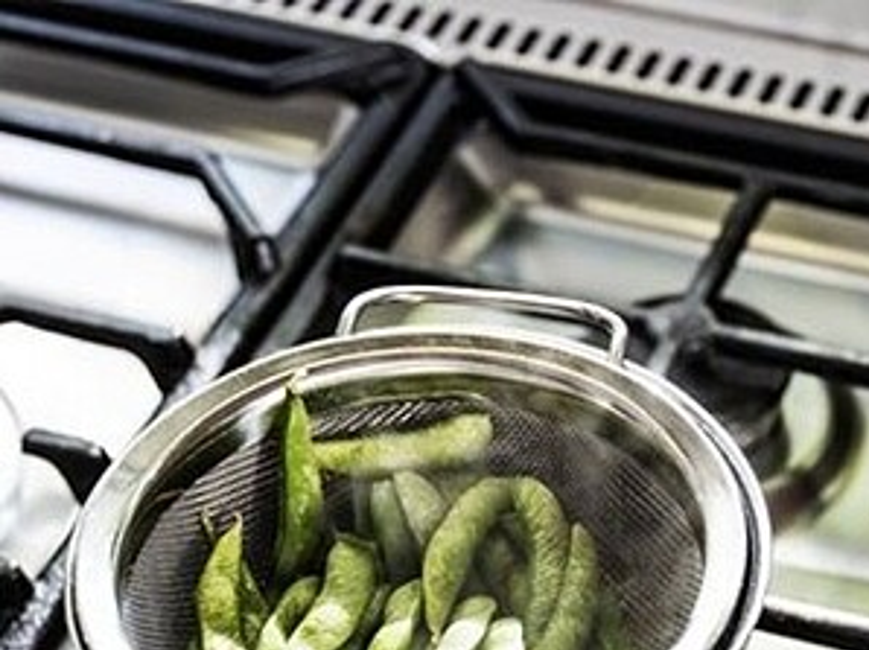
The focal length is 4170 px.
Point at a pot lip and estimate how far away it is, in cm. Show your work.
Position in the image: (424, 357)
Endpoints: (68, 584), (768, 526)
Span in pixels = √((768 − 68)² + (584 − 526)²) = 702 px
True span ≈ 17.8 cm
Depth = focal length × true span / span in pixels = 4170 × 17.8 / 702 = 105.7 cm
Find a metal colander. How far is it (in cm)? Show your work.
Position in the image: (415, 383)
Endpoints: (77, 546), (753, 494)
Span in pixels = √((753 − 77)² + (546 − 494)²) = 678 px
True span ≈ 17.7 cm
Depth = focal length × true span / span in pixels = 4170 × 17.7 / 678 = 108.9 cm
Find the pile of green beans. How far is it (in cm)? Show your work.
Position in the image: (406, 604)
Endpoints: (196, 622), (610, 593)
Span in pixels = √((610 − 196)² + (622 − 593)²) = 415 px
True span ≈ 10.8 cm
Depth = focal length × true span / span in pixels = 4170 × 10.8 / 415 = 108.5 cm
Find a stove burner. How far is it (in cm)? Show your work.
Position in the image: (762, 409)
Endpoints: (663, 304), (838, 488)
Span in pixels = √((838 − 663)² + (488 − 304)²) = 254 px
True span ≈ 7.7 cm
Depth = focal length × true span / span in pixels = 4170 × 7.7 / 254 = 126.4 cm
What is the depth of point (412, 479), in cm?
110.9
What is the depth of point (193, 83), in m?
1.39
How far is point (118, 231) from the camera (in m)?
1.36
